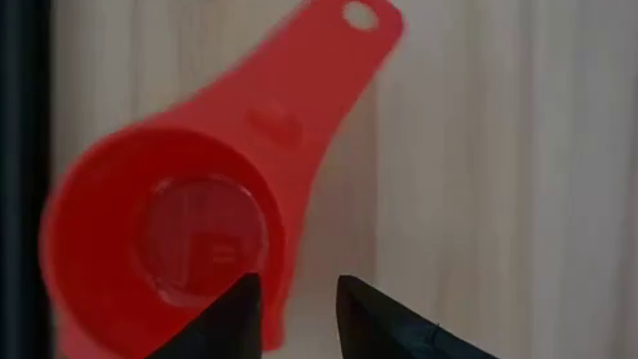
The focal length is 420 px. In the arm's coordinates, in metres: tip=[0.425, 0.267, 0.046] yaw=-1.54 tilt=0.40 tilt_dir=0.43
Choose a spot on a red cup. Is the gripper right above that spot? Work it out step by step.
Red cup: pixel (173, 215)
Spot straight below the gripper: (318, 277)
Gap right in the picture ≈ -0.053 m
Gap up in the picture ≈ 0.024 m
Picture right, in the arm's axes = (cos(yaw), sin(yaw)) = (cos(-1.54), sin(-1.54)) = (0.031, -1.000)
Picture up, in the arm's axes = (-sin(yaw), cos(yaw)) = (1.000, 0.031)
Move = gap right × picture right + gap up × picture up = -0.053 × (0.031, -1.000) + 0.024 × (1.000, 0.031) = (0.022, 0.054) m
Goal = tip + move = (0.425, 0.267) + (0.022, 0.054) = (0.447, 0.321) m
Distance to move = √(0.022² + 0.054²) = 0.058 m
Lined up (within 0.02 m)? 0.058 ≥ 0.02, so no
